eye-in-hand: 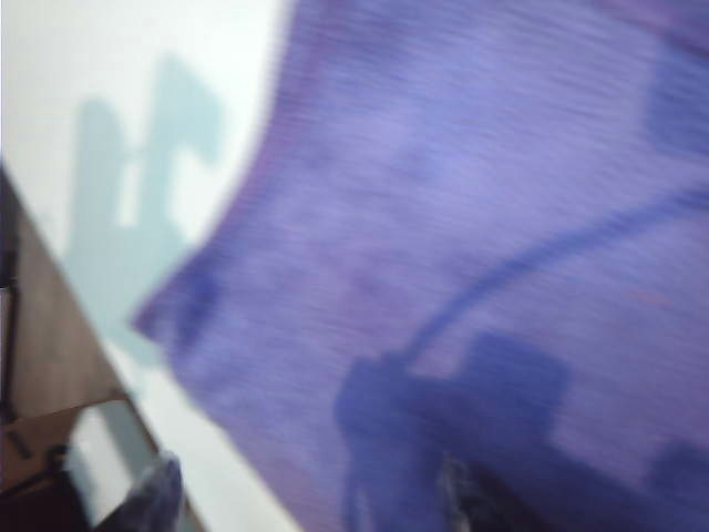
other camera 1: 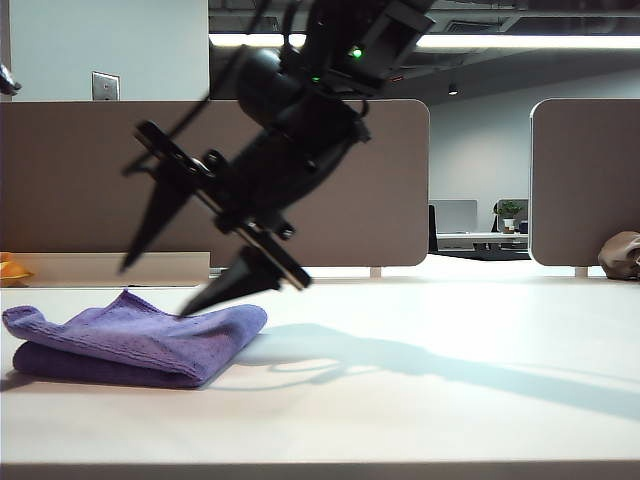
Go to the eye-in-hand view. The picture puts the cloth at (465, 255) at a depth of 116 mm.
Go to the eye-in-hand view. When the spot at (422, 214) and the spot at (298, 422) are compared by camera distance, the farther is the spot at (298, 422).
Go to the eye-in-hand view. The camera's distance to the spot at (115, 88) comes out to 263 mm.
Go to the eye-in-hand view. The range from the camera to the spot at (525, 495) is 109 mm.
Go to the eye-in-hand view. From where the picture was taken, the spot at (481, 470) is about 116 mm away.
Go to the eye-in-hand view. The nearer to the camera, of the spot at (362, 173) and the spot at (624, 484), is the spot at (624, 484).
